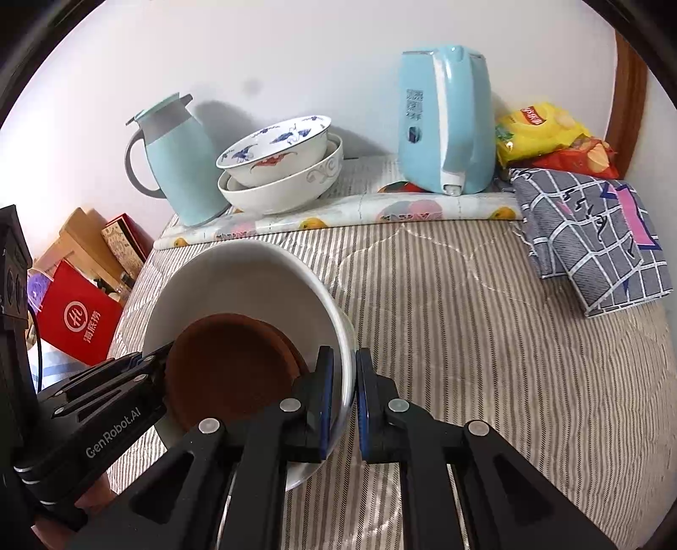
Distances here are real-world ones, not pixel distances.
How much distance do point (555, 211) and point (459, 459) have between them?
0.886 feet

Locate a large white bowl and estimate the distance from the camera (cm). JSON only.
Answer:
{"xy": [254, 284], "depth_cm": 13.9}

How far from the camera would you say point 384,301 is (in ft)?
0.858

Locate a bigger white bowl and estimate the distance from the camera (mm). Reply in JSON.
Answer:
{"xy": [284, 195], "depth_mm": 300}

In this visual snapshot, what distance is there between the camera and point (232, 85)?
31.8cm

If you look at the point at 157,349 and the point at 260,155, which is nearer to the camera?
the point at 157,349

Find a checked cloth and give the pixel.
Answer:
[593, 237]

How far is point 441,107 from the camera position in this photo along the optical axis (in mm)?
225

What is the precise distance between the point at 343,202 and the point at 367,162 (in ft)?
0.470

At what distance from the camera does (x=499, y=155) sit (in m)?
0.295

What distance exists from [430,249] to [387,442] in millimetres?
252

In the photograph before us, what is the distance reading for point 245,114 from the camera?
37.0 cm

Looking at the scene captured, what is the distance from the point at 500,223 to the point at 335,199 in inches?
8.95

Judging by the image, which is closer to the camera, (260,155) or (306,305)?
(306,305)

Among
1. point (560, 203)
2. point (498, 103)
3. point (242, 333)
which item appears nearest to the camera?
point (242, 333)

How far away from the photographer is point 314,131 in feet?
1.197

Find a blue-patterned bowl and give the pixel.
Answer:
(275, 148)

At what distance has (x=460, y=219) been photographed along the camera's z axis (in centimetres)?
29.7

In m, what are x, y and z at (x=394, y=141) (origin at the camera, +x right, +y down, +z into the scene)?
(0.090, -0.262, 0.405)

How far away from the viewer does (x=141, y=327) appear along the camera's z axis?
314 mm

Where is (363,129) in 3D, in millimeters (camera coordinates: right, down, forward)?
(35, -277, 394)
